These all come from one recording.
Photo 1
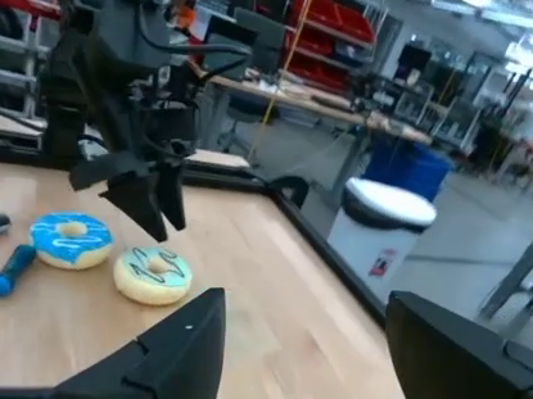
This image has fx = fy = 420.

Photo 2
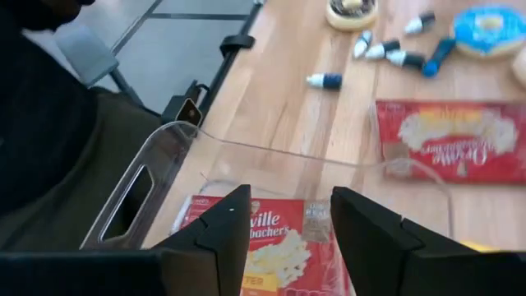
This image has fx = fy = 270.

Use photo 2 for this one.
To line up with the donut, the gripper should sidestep right.
